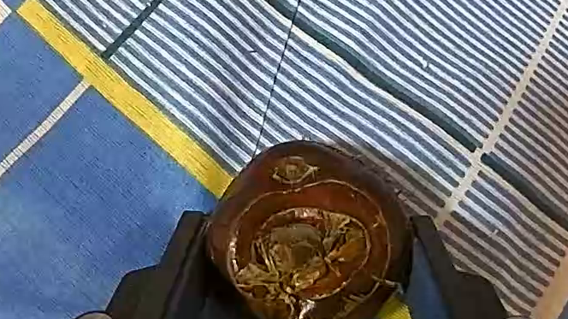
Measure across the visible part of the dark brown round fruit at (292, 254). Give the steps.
True span ~ 4.0 cm
Opposite edges: (233, 300), (386, 182)
Apparent span = sqrt((386 - 233)**2 + (300 - 182)**2) = 193 px
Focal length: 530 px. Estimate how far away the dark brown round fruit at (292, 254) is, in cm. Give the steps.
Distance from the camera = focal length * true span / apparent span = 530 * 4.0 / 193 = 11.0 cm
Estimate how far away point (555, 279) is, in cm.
12.5
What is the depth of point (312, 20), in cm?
14.5
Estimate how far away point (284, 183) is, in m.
0.108
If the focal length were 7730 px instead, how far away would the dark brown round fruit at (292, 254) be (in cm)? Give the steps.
Distance from the camera = focal length * true span / apparent span = 7730 * 4.0 / 193 = 160.2 cm
